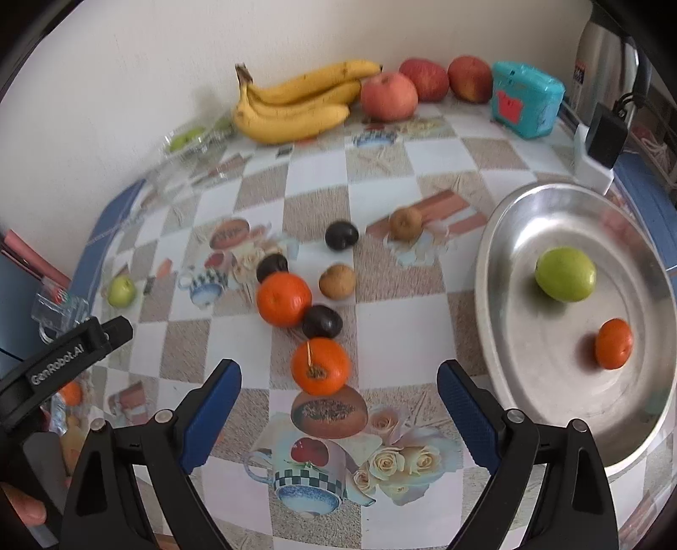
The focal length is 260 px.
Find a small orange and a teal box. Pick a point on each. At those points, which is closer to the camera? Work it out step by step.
Small orange: pixel (283, 296), depth ≈ 17.0 cm
Teal box: pixel (513, 108), depth ≈ 19.7 cm
Depths: 17.0 < 19.7
Closer to the camera: small orange
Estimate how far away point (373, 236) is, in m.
0.21
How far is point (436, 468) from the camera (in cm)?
12.6
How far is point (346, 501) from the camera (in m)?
0.13
